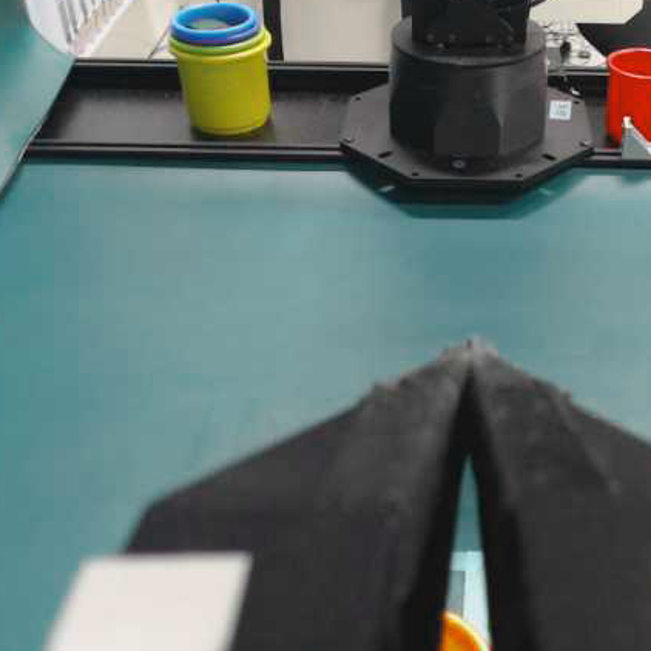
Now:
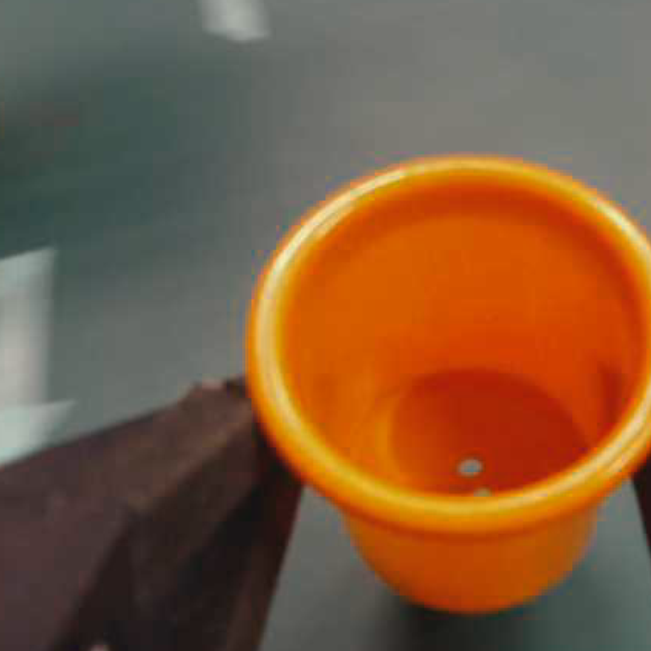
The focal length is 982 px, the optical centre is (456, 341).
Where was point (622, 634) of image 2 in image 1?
out of view
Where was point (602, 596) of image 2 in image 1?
out of view
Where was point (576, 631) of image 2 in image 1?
out of view
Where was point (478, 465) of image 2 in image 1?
out of view
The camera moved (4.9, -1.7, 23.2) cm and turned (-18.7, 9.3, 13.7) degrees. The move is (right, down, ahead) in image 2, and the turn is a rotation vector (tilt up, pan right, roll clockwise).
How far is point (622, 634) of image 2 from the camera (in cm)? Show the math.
Same point in image 1: out of view, so can't triangulate
Estimated depth ≈ 17.3 cm
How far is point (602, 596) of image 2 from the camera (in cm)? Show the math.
Same point in image 1: out of view, so can't triangulate
Estimated depth ≈ 17.8 cm
